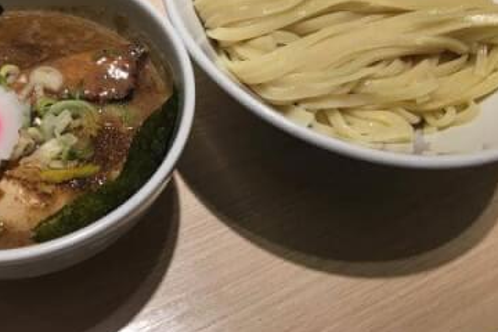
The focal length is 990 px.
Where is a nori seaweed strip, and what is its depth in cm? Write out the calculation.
Pixel: (125, 181)
Endpoints: (36, 241), (177, 111)
Span in the image = √((177 - 36)² + (241 - 111)²) = 192 px
Actual span ≈ 8.0 cm
Distance from the camera = focal length · actual span / span in the image = 990 · 8.0 / 192 = 41.2 cm
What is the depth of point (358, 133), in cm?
48.2
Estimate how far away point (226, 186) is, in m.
0.483
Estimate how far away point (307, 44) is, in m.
0.512
